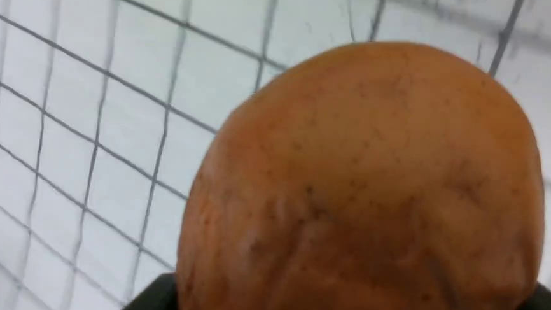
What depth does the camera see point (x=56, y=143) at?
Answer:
13.4in
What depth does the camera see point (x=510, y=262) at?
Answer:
3.2in
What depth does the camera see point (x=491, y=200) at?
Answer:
3.1in
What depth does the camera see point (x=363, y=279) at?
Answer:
3.1in
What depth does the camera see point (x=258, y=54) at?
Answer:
9.7in
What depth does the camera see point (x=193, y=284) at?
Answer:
3.6in
